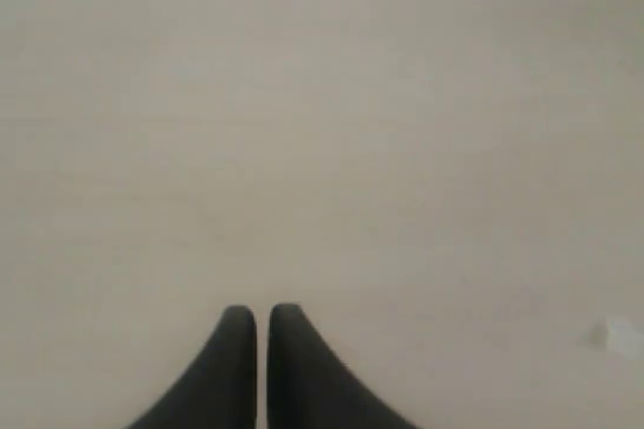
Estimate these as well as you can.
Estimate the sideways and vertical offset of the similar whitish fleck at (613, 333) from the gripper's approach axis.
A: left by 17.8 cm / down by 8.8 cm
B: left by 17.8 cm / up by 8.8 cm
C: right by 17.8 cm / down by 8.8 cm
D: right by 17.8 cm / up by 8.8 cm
C
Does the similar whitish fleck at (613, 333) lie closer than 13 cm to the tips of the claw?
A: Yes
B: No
B
